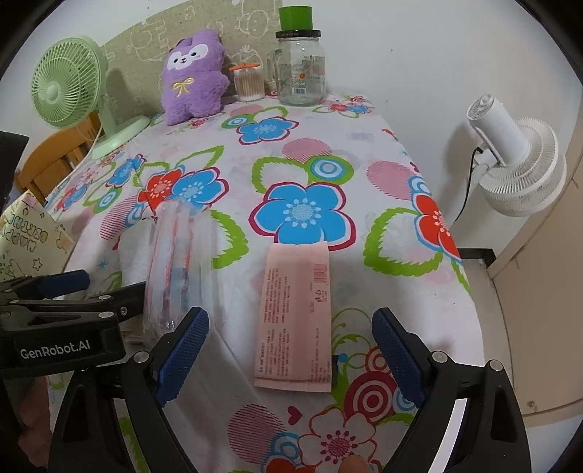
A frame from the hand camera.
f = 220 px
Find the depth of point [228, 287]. 0.138 metres
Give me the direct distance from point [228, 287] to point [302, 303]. 0.050 metres
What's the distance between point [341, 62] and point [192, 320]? 0.528 metres
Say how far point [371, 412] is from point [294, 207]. 0.152 metres
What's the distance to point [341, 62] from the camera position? 0.348 metres
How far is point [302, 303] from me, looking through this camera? 0.119 metres
